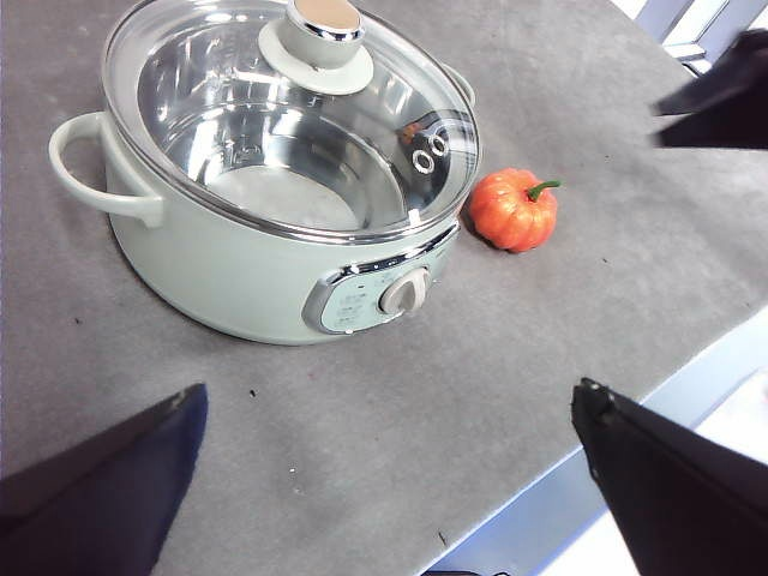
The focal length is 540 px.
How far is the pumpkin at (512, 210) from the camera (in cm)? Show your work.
Physical size ≈ 8.1 cm
Opposite edges: (503, 249), (523, 170)
Size in the image = √((523 - 503)² + (249 - 170)²) = 81 px
Distance from the camera = focal length × physical size / size in the image = 540 × 8.1 / 81 = 54.0 cm
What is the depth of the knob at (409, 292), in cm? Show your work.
Physical size ≈ 3.7 cm
Opposite edges: (383, 310), (429, 279)
Size in the image = √((429 - 383)² + (310 - 279)²) = 55 px
Distance from the camera = focal length × physical size / size in the image = 540 × 3.7 / 55 = 36.3 cm
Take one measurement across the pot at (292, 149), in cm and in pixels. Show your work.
Physical size ≈ 23.1 cm
Opposite edges: (103, 62), (444, 261)
Size in the image = √((444 - 103)² + (261 - 62)²) = 395 px
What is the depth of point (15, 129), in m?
0.437
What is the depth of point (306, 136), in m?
0.465
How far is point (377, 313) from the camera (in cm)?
36.3
